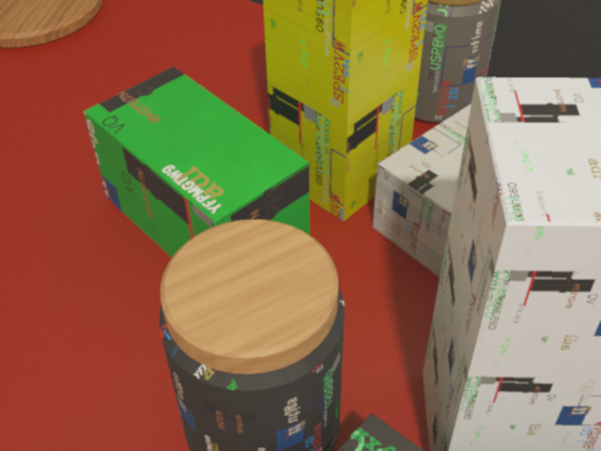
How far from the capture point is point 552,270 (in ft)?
0.83

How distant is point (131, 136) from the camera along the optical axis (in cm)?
45.8

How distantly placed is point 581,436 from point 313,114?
238 millimetres

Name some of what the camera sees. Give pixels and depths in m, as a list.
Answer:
- jar (254, 338): 0.304 m

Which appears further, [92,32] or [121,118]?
[92,32]

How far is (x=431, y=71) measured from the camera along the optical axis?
543 mm

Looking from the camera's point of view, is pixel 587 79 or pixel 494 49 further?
pixel 494 49

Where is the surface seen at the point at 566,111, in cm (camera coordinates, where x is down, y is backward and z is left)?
(-4.0, -27.3, -9.3)

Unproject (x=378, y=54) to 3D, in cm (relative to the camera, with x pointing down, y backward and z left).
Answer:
(-9.6, -44.0, -4.4)

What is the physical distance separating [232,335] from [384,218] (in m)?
0.21

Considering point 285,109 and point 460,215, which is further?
point 285,109

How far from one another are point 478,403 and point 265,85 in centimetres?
36.8

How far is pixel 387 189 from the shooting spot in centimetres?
47.3

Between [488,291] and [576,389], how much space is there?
7.2cm

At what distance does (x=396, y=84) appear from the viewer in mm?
472

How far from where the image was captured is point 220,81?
62.0cm

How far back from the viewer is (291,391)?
0.32 meters

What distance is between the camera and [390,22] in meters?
0.43
